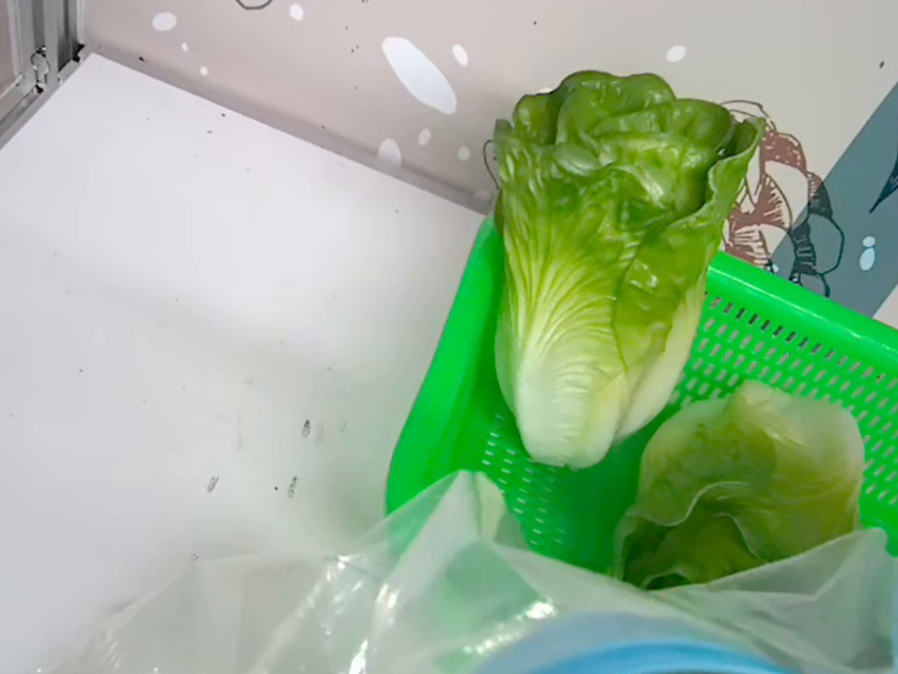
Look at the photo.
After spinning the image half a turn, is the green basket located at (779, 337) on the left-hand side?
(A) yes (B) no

(A) yes

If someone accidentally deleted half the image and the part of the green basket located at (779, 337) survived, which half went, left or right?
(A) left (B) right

(A) left

